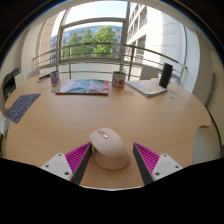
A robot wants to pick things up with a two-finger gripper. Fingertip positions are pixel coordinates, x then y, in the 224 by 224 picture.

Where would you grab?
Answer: [[90, 158], [123, 141]]

